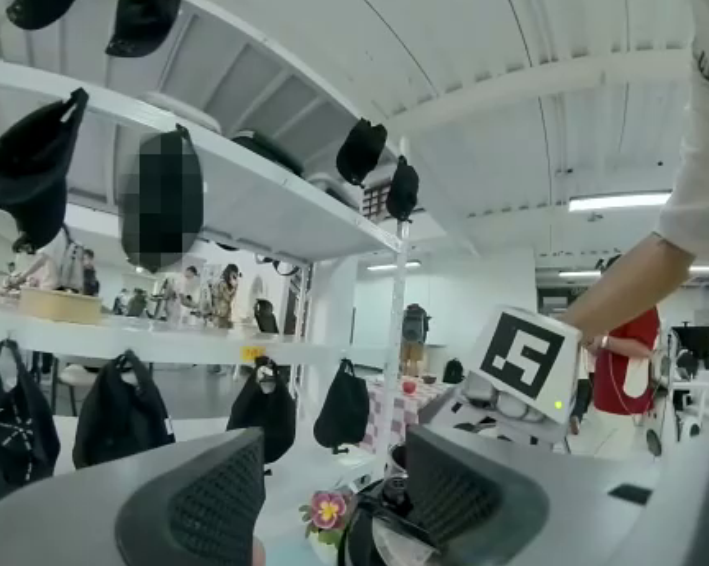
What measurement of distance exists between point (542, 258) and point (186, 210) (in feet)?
17.234

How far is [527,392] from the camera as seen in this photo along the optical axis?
155mm

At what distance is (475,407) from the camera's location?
0.663 ft

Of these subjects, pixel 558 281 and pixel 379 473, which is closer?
pixel 379 473

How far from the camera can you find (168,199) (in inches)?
12.83

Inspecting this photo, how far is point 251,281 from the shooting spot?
3.666 m

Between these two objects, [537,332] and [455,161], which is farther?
[455,161]

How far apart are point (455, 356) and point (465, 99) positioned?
3761 mm

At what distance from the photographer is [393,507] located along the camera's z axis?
0.637ft

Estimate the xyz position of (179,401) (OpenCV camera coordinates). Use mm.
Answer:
(-2153, 1439, 2435)

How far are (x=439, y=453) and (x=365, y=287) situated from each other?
4.940m

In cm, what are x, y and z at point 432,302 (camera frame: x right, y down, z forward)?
(145.1, 35.3, 453.1)

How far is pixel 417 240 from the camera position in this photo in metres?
4.223

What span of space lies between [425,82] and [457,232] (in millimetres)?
2180

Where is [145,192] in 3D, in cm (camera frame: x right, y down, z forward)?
(-31.4, -14.6, 29.8)

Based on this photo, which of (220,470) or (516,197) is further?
(516,197)

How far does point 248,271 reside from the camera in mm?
3730

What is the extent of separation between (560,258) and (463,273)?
6.185 ft

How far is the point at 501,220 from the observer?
3277mm

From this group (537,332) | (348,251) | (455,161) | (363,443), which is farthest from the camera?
(455,161)

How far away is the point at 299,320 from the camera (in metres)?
1.299

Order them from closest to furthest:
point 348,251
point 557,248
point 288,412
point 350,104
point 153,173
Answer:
1. point 153,173
2. point 288,412
3. point 350,104
4. point 348,251
5. point 557,248

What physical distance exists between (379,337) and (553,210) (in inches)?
136.16
